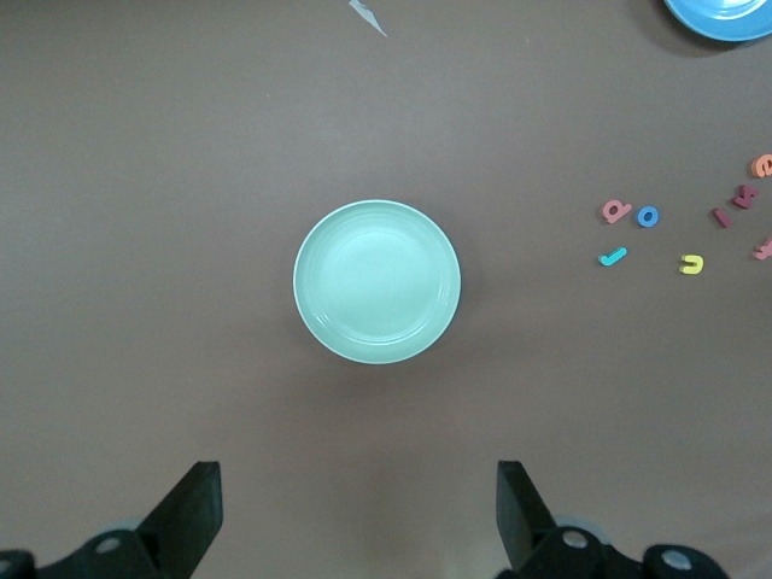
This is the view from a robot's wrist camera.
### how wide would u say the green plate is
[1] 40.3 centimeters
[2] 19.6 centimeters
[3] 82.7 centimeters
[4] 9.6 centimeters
2

